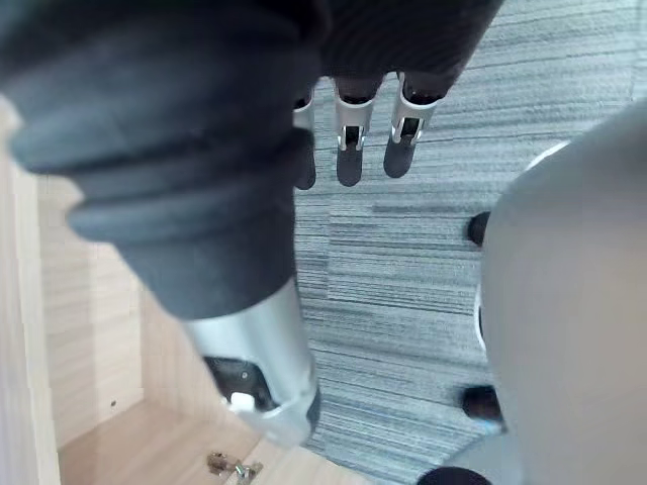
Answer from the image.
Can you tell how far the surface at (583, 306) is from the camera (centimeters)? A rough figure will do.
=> 11 cm
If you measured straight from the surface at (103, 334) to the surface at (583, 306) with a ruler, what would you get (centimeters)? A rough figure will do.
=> 82 cm
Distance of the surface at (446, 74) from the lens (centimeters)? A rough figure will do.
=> 9 cm
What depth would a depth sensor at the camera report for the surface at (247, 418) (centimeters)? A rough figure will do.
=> 6 cm
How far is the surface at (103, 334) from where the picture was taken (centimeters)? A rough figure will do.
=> 68 cm
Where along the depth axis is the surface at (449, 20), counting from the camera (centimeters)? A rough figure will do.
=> 6 cm
